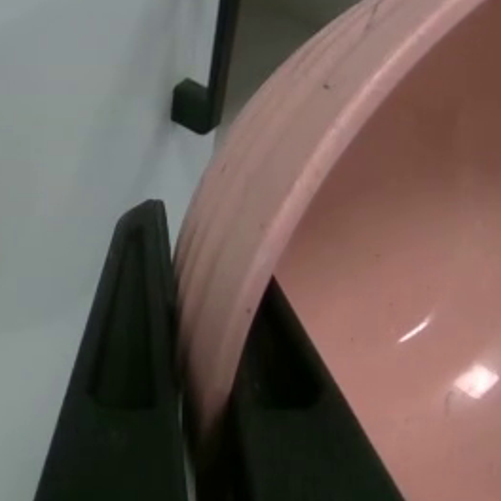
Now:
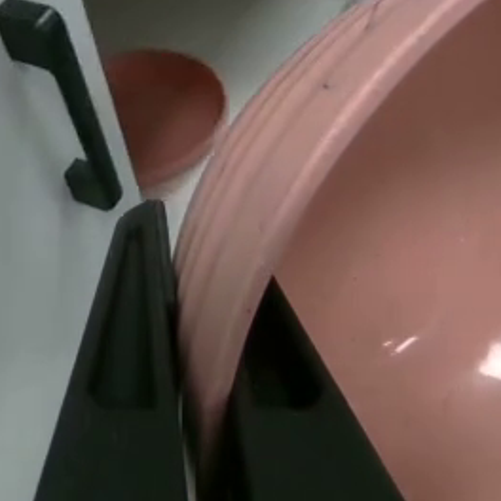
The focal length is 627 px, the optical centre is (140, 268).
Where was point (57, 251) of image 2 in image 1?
[141, 163]
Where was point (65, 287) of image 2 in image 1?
[132, 203]
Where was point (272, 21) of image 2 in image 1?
hidden
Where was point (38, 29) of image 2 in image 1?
out of view
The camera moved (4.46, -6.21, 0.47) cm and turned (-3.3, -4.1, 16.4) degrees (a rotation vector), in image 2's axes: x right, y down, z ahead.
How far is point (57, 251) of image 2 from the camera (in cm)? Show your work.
In image 1: (141, 163)
Lens distortion: small
Without the rotation = (141, 163) rotated by (3.3, 4.1, -16.4) degrees = (150, 123)
Disparity in y = 123 - 251 = -128 px
Pixels from centre = 123 - 268 = -145 px
Depth = (focal length · move down - pixels from centre · move ahead) / disparity = (627 · (-6.21) - (-145) · 0.47) / (-128) = (-3893.67 - (-68.15)) / (-128) = -3825.52 / (-128) = 29.9 cm
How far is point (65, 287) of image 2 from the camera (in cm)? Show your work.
In image 1: (132, 203)
Lens distortion: small
Without the rotation = (132, 203) rotated by (3.3, 4.1, -16.4) degrees = (153, 165)
Disparity in y = 165 - 287 = -122 px
Pixels from centre = 165 - 268 = -103 px
Depth = (focal length · move down - pixels from centre · move ahead) / disparity = (627 · (-6.21) - (-103) · 0.47) / (-122) = (-3893.67 - (-48.41)) / (-122) = -3845.26 / (-122) = 31.5 cm
